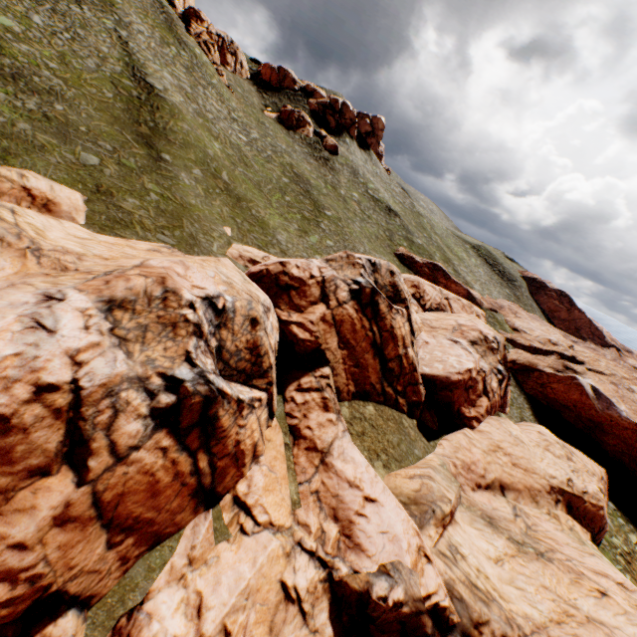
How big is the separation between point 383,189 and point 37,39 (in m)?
54.4

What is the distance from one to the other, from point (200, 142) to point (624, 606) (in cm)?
4539

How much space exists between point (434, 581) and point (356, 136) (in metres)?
74.5

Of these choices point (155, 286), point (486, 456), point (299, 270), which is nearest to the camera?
point (155, 286)

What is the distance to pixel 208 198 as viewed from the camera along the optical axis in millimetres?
28500

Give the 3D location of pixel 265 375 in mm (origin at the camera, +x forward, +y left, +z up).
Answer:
(16016, 2678, -2878)

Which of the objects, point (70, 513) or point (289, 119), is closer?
point (70, 513)

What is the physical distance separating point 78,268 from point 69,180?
36.4ft

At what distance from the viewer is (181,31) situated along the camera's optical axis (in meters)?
45.0

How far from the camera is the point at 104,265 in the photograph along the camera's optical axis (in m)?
14.4

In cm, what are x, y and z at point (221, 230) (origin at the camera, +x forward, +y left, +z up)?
(2708, 825, 749)

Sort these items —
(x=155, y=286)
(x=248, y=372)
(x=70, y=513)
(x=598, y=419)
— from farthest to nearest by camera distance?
(x=598, y=419), (x=248, y=372), (x=155, y=286), (x=70, y=513)

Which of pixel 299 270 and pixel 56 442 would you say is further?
pixel 299 270

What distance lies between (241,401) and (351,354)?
10977mm

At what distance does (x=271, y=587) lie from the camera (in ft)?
41.5

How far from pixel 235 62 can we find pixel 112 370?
65.9 m

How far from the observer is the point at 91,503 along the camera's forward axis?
30.3 feet

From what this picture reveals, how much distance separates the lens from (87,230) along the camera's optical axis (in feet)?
63.1

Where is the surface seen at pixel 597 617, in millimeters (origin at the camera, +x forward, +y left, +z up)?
(16062, -14080, -15084)

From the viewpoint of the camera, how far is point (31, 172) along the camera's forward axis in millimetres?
17750

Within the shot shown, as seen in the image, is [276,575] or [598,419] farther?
[598,419]

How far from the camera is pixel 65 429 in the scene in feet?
29.7

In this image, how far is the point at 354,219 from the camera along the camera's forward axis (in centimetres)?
4831
